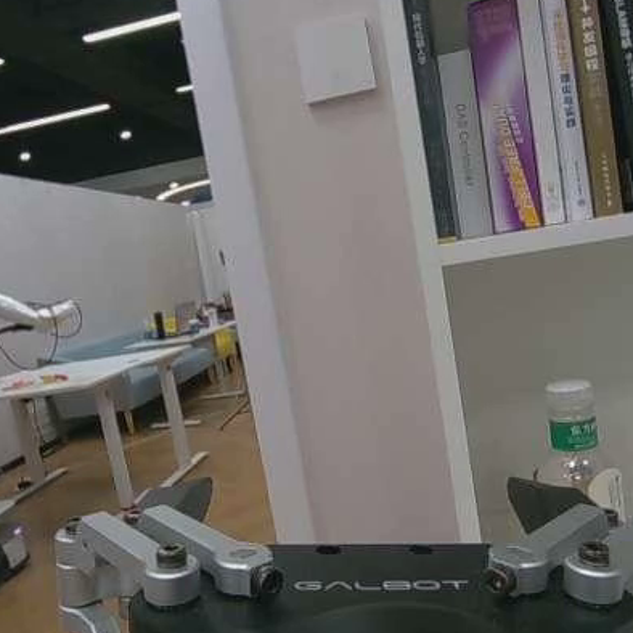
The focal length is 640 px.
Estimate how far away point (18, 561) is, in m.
2.744
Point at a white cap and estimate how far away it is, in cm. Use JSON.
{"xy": [571, 396], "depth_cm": 55.4}
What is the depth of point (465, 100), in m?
0.575
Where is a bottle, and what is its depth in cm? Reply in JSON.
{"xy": [577, 465], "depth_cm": 55.7}
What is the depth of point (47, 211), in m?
5.337
